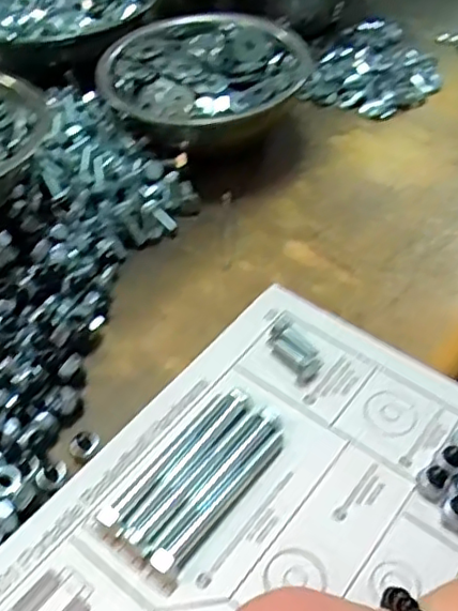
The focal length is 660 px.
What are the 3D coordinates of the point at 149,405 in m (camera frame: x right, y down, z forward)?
(-0.050, 0.063, 0.412)

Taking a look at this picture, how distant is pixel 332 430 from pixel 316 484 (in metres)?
0.04

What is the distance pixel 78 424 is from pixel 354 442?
16.8 centimetres

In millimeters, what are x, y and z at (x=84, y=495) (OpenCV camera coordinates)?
(-82, 108, 368)

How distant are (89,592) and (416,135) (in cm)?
48.0

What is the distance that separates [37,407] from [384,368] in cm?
22.1

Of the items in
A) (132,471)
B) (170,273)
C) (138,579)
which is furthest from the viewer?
(170,273)

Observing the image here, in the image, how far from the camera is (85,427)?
403mm

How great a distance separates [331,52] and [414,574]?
21.01 inches

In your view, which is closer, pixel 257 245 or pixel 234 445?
pixel 234 445

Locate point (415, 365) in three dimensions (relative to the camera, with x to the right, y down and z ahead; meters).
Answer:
(0.118, 0.038, 0.433)

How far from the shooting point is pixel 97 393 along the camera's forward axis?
421mm

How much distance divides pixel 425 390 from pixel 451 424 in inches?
1.05

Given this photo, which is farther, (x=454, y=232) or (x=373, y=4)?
(x=373, y=4)

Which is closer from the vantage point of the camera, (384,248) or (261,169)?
(384,248)

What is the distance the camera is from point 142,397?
0.42m

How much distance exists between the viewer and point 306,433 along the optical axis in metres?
0.40

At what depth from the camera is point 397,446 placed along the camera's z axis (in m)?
0.40

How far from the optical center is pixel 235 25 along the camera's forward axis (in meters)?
0.60

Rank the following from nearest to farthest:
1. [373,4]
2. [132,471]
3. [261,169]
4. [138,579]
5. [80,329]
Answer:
[138,579] → [132,471] → [80,329] → [261,169] → [373,4]

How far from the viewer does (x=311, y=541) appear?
35.5 centimetres

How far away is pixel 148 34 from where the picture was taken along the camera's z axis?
0.62 metres

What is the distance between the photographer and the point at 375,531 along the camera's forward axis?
1.188ft
